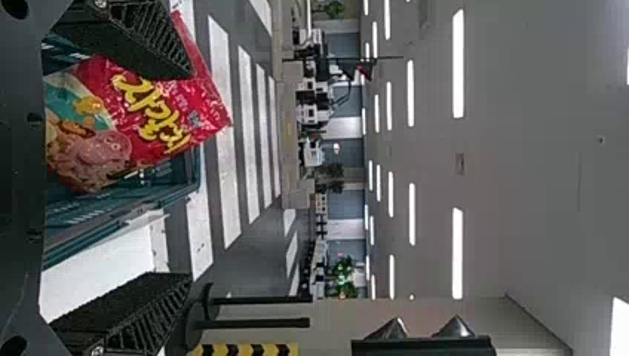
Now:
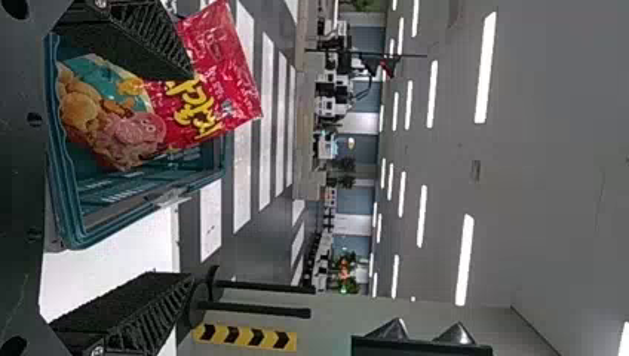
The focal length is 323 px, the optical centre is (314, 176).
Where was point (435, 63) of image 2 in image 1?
[410, 62]
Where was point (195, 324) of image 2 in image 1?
[191, 345]
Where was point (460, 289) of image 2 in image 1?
[456, 283]
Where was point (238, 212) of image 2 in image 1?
[227, 227]
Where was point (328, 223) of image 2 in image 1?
[321, 230]
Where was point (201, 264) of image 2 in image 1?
[193, 284]
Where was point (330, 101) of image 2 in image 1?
[311, 108]
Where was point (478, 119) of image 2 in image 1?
[457, 114]
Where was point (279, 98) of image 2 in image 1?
[260, 110]
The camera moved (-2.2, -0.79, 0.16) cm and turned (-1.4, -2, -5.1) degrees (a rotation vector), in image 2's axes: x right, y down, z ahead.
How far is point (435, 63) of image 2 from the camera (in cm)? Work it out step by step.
Match in image 1: (410, 62)
Lens distortion: small
Without the rotation = (410, 62) rotated by (1.4, 2, 5.1) degrees = (434, 61)
Shift in y = 61 - 63 = -2 px, too small to triangulate
Estimated depth ≈ 606.9 cm
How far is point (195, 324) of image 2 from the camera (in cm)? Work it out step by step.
Match in image 1: (191, 345)
Lens distortion: small
Without the rotation = (191, 345) rotated by (1.4, 2, 5.1) degrees = (191, 322)
Shift in x = 191 - 195 = -4 px, too small to triangulate
Estimated depth ≈ 239.4 cm
